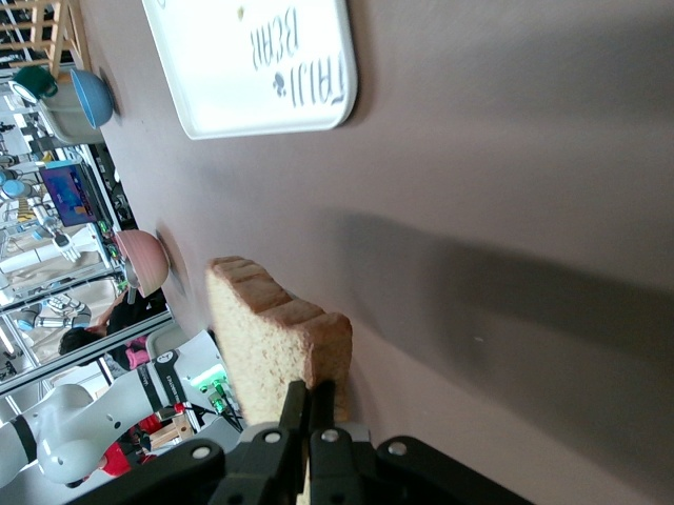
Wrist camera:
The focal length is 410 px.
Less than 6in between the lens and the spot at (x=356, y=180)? no
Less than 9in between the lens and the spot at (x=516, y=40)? yes
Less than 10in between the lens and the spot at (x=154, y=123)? no
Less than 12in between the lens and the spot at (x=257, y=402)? yes
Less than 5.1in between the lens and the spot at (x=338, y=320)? no
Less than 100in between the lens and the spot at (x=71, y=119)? yes
